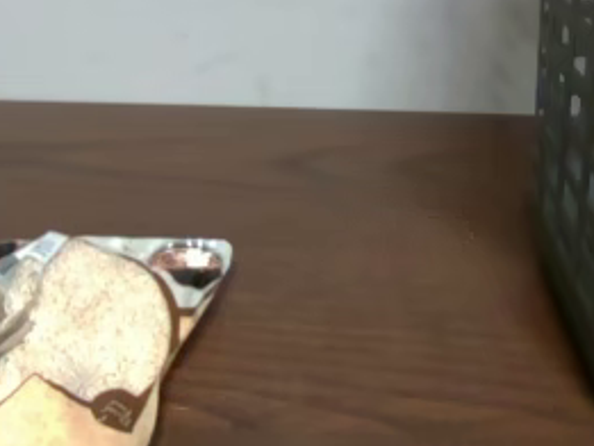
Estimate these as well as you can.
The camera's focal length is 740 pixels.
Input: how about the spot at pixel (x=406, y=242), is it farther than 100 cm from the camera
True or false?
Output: false
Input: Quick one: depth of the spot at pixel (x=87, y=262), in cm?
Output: It's roughly 36.9 cm from the lens.
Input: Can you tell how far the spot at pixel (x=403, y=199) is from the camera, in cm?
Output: The spot at pixel (x=403, y=199) sits about 49.1 cm away.
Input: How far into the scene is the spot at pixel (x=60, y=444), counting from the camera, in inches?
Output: Depth: 11.8 in.
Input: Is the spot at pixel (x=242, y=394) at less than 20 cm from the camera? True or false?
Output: false
